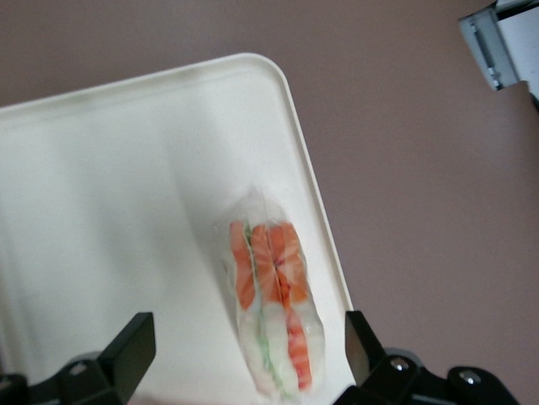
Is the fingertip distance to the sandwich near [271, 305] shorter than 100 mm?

yes

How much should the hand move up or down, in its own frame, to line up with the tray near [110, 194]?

up 46 mm

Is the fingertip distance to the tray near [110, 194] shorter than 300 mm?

yes

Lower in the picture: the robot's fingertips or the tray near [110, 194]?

the robot's fingertips

